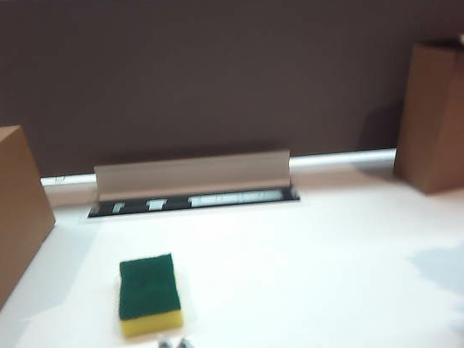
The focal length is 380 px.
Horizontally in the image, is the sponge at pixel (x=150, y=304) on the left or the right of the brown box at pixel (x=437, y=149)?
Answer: Left
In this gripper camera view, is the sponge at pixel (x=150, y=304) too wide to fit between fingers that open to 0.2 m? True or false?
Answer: False
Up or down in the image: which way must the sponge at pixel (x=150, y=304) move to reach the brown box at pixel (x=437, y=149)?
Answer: Up
